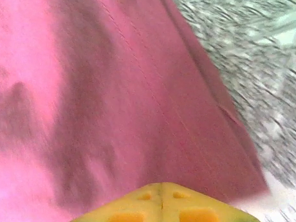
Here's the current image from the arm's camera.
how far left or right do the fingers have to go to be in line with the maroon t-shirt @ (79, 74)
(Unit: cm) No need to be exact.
4 left
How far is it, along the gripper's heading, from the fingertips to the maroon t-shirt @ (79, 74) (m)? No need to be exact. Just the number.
0.03
